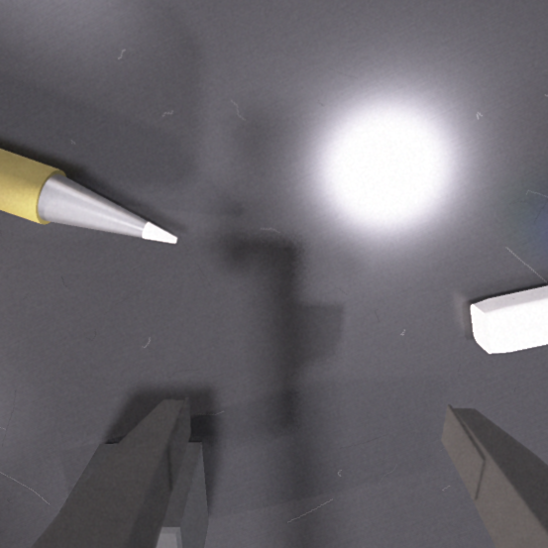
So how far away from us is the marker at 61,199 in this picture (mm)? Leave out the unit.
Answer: 122
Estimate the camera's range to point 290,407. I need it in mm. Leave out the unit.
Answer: 160
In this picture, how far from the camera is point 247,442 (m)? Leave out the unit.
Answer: 0.165
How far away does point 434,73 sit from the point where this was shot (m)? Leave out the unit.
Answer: 0.126
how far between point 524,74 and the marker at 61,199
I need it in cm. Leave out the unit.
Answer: 14.5
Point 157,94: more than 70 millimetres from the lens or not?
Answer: yes
